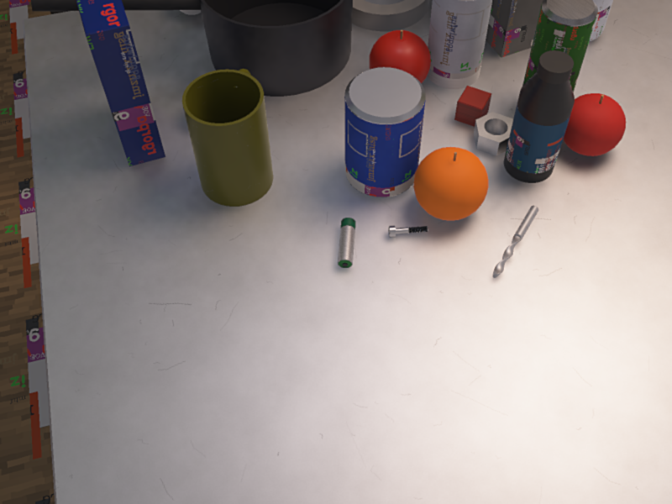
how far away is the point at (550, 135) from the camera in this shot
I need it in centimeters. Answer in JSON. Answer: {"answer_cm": 73.9}
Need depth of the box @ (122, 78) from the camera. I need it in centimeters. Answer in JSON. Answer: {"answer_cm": 72.5}
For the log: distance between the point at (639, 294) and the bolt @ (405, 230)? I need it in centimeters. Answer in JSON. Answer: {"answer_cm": 22.1}
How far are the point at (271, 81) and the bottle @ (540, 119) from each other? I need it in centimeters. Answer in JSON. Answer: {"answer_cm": 29.7}
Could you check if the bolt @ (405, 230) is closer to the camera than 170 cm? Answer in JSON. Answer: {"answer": true}
